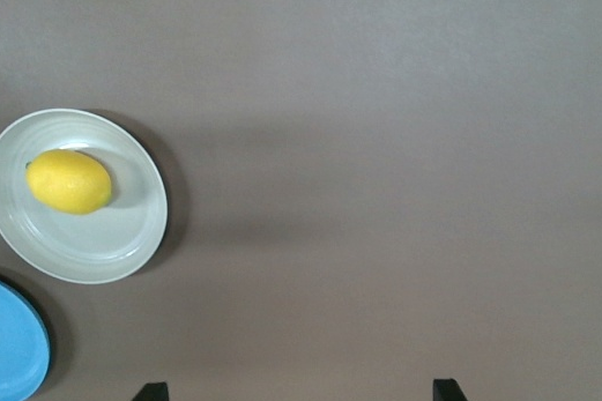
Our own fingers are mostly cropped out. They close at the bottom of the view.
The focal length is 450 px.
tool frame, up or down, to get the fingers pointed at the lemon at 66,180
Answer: up
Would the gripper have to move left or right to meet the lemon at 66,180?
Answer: left
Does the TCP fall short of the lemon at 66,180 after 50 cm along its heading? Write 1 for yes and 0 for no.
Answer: 0
